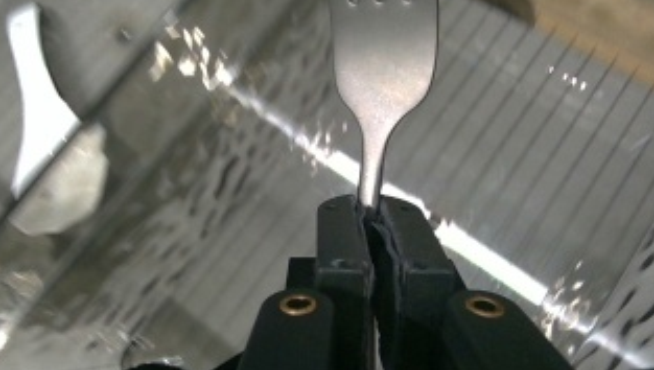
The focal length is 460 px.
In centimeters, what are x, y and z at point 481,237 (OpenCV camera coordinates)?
(6.5, 2.2, 19.2)

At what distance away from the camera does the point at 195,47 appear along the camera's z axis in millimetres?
152

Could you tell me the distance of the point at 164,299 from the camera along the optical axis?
0.191 m

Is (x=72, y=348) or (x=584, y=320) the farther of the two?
(x=584, y=320)

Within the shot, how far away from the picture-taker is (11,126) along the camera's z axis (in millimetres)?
221

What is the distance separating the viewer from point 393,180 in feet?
0.661

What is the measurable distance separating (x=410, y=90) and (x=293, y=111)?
0.109 meters

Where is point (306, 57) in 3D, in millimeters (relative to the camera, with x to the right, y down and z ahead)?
(-8, -49, 176)

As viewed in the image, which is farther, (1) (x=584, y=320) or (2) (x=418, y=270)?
(1) (x=584, y=320)

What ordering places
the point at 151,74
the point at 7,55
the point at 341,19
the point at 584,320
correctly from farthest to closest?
1. the point at 7,55
2. the point at 584,320
3. the point at 151,74
4. the point at 341,19

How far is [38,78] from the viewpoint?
0.211 meters

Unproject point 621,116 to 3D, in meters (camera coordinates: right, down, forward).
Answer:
(0.131, -0.030, 0.203)

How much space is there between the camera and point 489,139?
0.204 meters

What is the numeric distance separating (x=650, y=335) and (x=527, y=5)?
156mm

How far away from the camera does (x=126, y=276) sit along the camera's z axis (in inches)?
6.15

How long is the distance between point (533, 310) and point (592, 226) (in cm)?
4.4

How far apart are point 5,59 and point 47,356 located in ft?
0.567

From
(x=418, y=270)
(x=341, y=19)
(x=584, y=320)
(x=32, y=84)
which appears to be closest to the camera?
(x=418, y=270)

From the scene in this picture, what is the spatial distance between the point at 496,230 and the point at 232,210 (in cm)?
11.4

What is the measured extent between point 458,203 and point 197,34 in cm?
12.4

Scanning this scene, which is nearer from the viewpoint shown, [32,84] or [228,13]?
[228,13]

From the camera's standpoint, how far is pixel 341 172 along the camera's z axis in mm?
201

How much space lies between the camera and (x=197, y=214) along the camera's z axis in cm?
17.4
